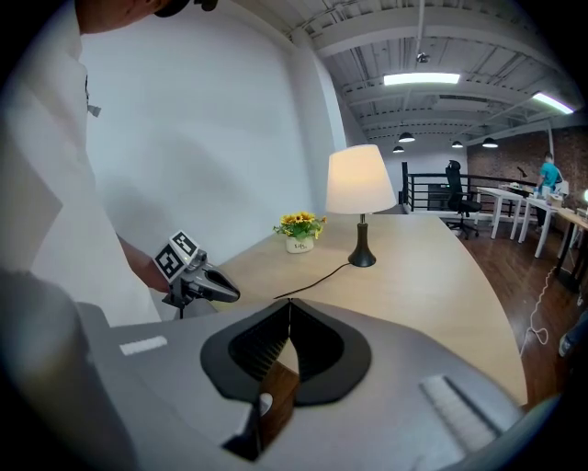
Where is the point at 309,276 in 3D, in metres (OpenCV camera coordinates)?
(0.047, 0.151, 0.445)

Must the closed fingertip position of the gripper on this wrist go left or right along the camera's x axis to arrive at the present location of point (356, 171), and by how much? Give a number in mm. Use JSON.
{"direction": "right", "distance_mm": 163}

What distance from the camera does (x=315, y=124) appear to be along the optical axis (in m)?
1.128

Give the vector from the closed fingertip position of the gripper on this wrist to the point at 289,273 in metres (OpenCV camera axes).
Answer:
(-0.011, 0.098, 0.371)

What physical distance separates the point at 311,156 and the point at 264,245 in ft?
3.269

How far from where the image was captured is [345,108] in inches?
108.17

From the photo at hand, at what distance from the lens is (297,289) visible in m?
0.397

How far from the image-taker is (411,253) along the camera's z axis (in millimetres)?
422

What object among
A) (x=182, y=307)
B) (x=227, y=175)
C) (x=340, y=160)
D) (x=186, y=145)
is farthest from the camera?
(x=227, y=175)

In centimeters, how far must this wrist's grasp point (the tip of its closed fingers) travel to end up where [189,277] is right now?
24.3

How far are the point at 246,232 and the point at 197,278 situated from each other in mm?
514

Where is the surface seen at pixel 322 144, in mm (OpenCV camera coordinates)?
(256, -813, 1177)

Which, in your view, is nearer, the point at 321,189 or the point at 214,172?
the point at 214,172

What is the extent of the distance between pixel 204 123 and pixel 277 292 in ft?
2.604

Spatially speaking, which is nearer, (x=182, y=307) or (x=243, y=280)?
(x=182, y=307)

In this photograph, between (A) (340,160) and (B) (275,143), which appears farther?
(B) (275,143)

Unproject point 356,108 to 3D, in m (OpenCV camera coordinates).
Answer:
(1.724, -3.416, 2.915)

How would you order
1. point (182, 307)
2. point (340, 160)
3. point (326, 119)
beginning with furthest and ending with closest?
point (326, 119)
point (340, 160)
point (182, 307)

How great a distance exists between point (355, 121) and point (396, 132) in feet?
6.282

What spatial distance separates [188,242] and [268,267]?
32.7cm

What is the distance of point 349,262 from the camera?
47.0 cm

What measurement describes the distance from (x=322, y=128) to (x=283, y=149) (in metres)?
0.515

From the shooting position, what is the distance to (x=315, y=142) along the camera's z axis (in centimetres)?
119.1

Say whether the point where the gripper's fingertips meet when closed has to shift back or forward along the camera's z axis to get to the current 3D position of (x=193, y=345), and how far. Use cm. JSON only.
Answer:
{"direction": "back", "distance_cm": 6.6}

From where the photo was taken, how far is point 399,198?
14.163 ft

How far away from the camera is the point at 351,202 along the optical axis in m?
0.340

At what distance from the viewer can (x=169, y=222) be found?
43.3 cm
